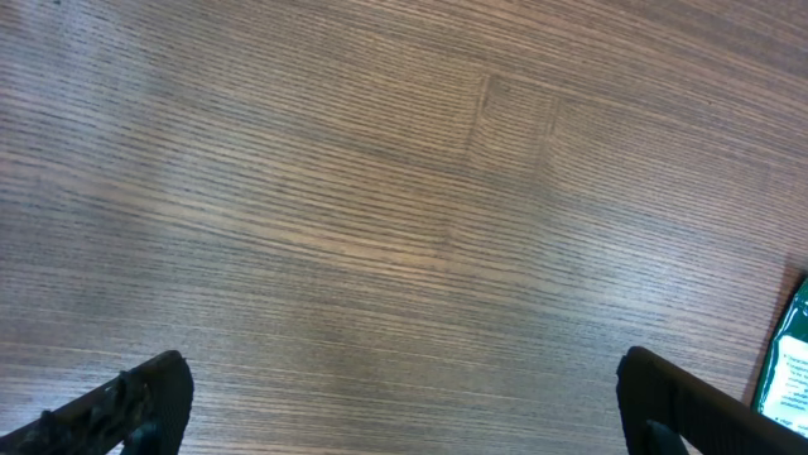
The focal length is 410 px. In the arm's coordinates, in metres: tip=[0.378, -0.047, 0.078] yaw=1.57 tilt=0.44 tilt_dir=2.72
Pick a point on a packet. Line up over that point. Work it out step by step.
Packet: pixel (780, 393)
Spot straight below the gripper: (365, 293)
Error right in the image ≈ 0.238 m
Error up in the image ≈ -0.067 m
Image right, in the arm's axes = (cos(yaw), sin(yaw)) = (cos(1.57), sin(1.57)) = (0.001, 1.000)
Image up, in the arm's axes = (-sin(yaw), cos(yaw)) = (-1.000, 0.001)
Move = error right × image right + error up × image up = 0.238 × (0.001, 1.000) + (-0.067) × (-1.000, 0.001) = (0.067, 0.238) m
New position = tip + move = (0.378, -0.047) + (0.067, 0.238) = (0.445, 0.191) m
Length of the move = √(0.067² + 0.238²) = 0.247 m
Lined up already (within 0.02 m)? 0.247 ≥ 0.02, so no
